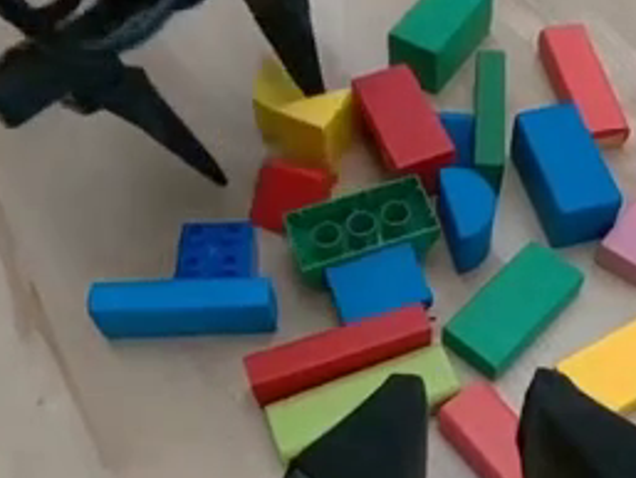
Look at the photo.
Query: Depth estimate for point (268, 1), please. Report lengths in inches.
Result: Around 14.5 in
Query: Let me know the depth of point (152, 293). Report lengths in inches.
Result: Around 13.5 in
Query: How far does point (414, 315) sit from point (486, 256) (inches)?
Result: Around 2.2 in
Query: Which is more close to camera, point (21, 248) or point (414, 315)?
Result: Point (414, 315)
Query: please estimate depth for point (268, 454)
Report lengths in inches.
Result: Around 12.7 in
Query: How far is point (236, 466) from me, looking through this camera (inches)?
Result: Around 12.7 in
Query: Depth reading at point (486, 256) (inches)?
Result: Around 14.2 in
